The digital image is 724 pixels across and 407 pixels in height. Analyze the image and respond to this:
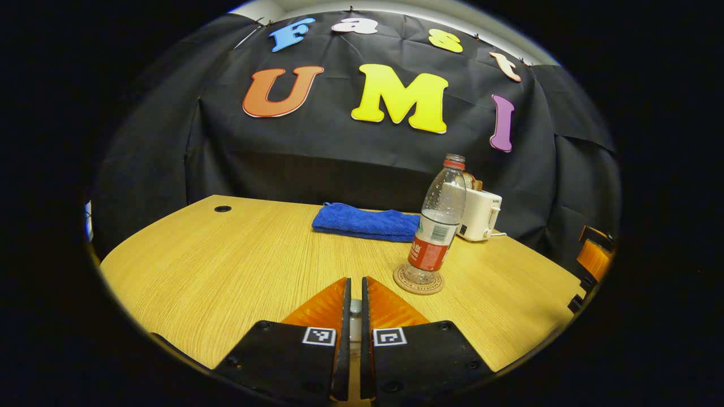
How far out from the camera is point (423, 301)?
20.7cm

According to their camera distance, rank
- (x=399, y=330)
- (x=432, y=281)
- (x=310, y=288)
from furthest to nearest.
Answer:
(x=432, y=281), (x=310, y=288), (x=399, y=330)

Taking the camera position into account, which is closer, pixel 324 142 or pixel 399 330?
pixel 399 330

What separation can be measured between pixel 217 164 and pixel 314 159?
420 mm

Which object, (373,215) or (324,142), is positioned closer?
(373,215)

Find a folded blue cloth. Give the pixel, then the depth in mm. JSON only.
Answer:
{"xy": [368, 221], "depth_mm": 435}

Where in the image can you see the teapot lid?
(354, 308)

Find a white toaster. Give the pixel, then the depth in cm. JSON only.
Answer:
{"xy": [481, 215], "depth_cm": 40.7}

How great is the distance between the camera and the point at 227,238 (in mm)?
287

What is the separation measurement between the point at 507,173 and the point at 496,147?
5.31 inches

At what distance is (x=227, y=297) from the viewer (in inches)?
5.79

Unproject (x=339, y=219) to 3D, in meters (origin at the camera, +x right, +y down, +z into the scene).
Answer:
(-0.054, 0.039, 0.439)

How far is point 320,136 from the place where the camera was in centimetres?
52.9

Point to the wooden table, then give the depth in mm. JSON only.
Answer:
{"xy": [225, 265], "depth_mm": 206}

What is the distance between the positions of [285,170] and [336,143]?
19.9cm

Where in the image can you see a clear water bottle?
(438, 226)

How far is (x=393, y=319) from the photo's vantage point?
7.9cm

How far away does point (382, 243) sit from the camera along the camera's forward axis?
38.9 cm

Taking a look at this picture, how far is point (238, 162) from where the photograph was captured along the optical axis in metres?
0.522

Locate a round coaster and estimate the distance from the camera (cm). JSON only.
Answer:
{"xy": [418, 288], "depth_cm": 23.3}

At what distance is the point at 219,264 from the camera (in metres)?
0.202

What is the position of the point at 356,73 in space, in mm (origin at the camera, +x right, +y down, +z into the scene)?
(-17, -548, 483)

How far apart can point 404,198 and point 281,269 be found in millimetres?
483
